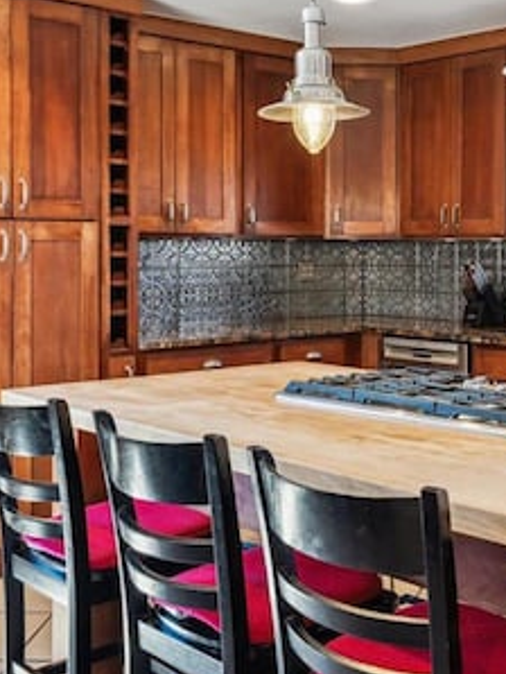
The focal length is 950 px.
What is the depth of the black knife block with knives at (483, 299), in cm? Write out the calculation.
Opposite edges: (480, 261), (482, 329)
True span ≈ 35.4 cm
Span in pixels = √((482 − 480)² + (329 − 261)²) = 68 px
Distance from the camera = focal length × true span / span in pixels = 950 × 35.4 / 68 = 494.6 cm
